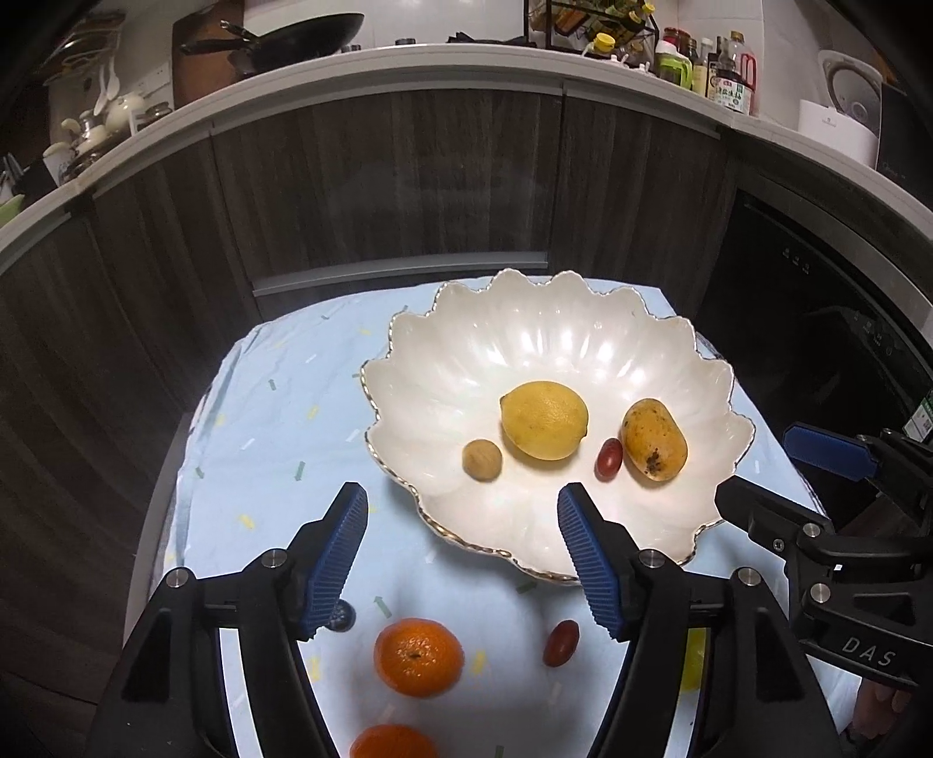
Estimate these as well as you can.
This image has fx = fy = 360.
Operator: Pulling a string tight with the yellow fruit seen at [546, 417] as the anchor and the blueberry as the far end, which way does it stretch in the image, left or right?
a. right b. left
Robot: b
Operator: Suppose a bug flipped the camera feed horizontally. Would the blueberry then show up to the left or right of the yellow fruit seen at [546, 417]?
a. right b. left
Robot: a
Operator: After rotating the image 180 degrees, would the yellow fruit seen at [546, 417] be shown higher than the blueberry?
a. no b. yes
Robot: a
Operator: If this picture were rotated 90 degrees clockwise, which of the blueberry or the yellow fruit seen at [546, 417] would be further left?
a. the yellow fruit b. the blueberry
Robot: b
